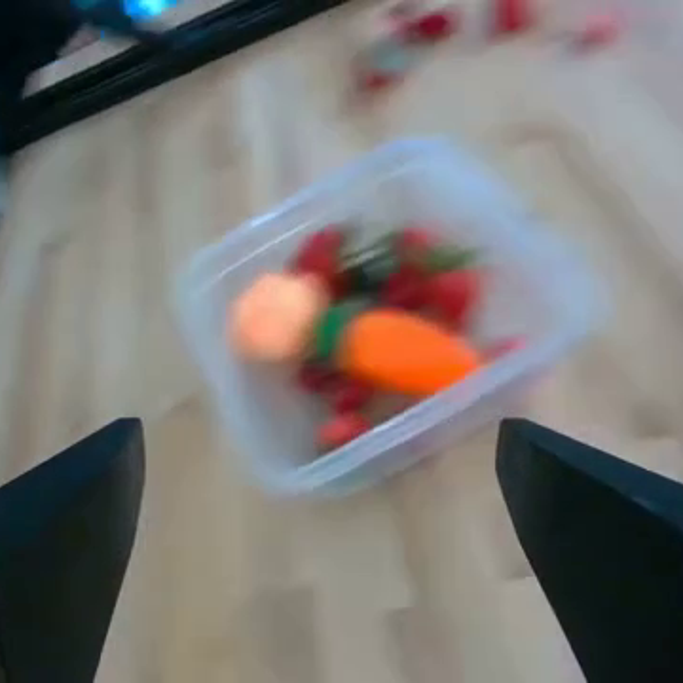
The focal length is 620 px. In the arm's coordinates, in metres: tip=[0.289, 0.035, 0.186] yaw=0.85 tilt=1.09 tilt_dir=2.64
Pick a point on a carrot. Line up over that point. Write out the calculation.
Carrot: pixel (403, 353)
Spot straight below the gripper: (489, 665)
Gap right in the picture: about -0.010 m
Gap up in the picture: about 0.137 m
Picture right, in the arm's axes = (cos(yaw), sin(yaw)) = (cos(0.85), sin(0.85)) = (0.660, 0.751)
Picture up, in the arm's axes = (-sin(yaw), cos(yaw)) = (-0.751, 0.660)
Move = gap right * picture right + gap up * picture up = -0.010 * (0.660, 0.751) + 0.137 * (-0.751, 0.660) = (-0.109, 0.083) m
Target = tip + move = (0.289, 0.035) + (-0.109, 0.083) = (0.180, 0.118) m
Distance to move = sqrt((-0.109)^2 + 0.083^2) = 0.137 m
Lined up before the move (within 0.02 m)? 0.137 >= 0.02, so no
